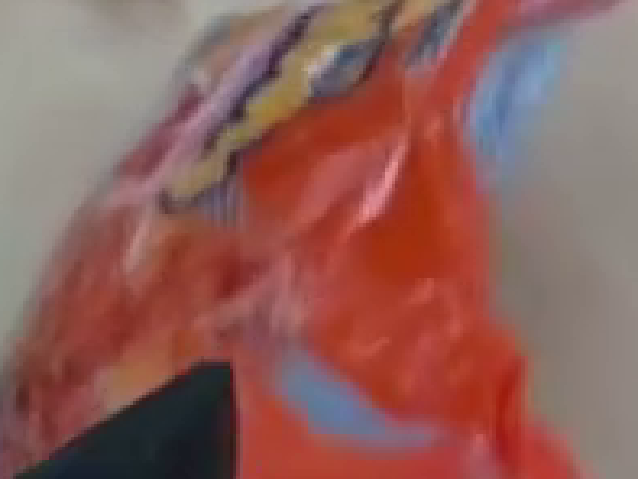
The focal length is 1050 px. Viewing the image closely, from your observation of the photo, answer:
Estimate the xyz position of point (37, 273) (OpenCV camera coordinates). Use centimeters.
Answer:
(-6.2, 0.8, 24.1)

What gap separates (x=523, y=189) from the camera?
240mm

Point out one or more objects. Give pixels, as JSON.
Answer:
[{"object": "crinkly orange-red plastic noodle packet", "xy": [319, 208]}]

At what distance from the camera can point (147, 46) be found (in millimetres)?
285

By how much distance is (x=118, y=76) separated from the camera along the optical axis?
0.279 metres

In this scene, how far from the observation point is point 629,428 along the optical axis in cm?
19.9

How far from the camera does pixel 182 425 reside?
9.0 centimetres

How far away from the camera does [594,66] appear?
0.263 meters

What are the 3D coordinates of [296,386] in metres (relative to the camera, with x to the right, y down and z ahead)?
(-0.003, 0.020, 0.144)

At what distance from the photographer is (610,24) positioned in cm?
27.2

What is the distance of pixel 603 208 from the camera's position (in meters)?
0.234
